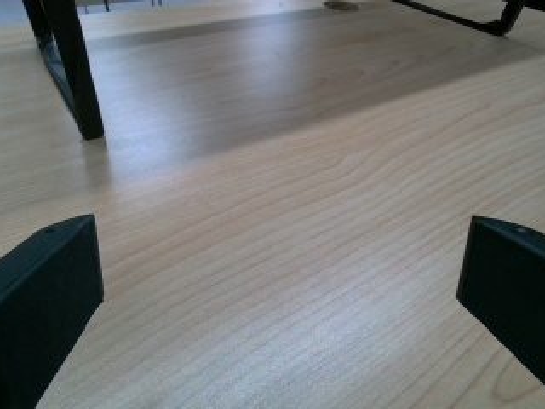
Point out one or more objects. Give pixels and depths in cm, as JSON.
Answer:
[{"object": "shelf leg", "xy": [75, 77], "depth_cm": 25.4}, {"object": "bare tabletop", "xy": [293, 212], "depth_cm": 24.4}]

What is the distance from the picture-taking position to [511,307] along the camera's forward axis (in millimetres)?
83

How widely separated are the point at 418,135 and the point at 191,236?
22.2 centimetres

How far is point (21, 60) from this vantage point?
37.4 centimetres

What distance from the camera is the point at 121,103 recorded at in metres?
0.325

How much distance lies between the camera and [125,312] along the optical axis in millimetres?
178

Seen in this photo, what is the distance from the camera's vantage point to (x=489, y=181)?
29.1 cm

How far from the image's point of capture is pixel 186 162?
27.2cm

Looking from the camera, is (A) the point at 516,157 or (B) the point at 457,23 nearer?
(A) the point at 516,157

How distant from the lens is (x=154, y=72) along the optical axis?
37.6 cm

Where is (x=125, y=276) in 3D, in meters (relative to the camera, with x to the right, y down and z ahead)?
(-0.080, 0.039, 0.193)

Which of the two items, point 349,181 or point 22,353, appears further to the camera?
point 349,181

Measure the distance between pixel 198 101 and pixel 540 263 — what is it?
1.016ft

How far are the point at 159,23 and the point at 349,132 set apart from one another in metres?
0.327

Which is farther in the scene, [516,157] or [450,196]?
[516,157]

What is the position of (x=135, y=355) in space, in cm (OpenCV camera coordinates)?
(-6.3, 6.9, 16.3)

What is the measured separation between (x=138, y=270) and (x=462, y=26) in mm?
614

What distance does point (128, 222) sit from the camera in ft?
0.730
